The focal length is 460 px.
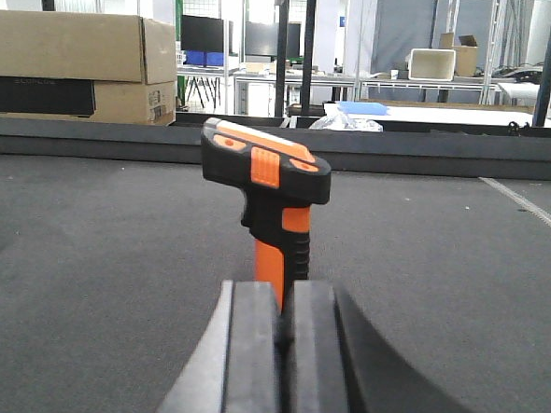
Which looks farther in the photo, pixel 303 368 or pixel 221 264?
pixel 221 264

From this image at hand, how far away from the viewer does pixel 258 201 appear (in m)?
0.355

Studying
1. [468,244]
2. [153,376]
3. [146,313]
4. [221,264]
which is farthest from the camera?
[468,244]

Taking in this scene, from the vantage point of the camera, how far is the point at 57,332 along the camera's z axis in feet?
1.345

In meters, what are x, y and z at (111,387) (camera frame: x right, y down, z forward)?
(-0.120, 0.133, 0.348)

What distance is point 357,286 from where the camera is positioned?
49.8cm

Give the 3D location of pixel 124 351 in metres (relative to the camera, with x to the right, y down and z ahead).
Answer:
(-0.124, 0.119, 0.389)

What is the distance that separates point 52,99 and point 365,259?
0.789 meters

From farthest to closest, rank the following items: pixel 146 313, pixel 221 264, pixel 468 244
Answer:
pixel 468 244 → pixel 221 264 → pixel 146 313

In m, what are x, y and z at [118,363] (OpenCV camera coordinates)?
(-0.124, 0.124, 0.373)

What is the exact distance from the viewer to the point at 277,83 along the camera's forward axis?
199.4 centimetres

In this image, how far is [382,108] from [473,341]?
6.497 ft

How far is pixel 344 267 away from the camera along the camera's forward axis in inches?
21.26

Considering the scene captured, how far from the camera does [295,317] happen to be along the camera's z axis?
98 millimetres

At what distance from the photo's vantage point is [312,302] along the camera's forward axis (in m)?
0.104

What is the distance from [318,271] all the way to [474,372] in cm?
20.0

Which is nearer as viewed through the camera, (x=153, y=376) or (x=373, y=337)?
(x=373, y=337)

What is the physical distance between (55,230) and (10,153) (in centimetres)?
50.4

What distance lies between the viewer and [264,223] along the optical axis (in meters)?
0.359

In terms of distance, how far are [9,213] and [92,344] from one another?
38.3 centimetres

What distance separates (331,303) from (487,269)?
499mm

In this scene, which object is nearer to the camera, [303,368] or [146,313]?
[303,368]

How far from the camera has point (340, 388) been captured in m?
0.083
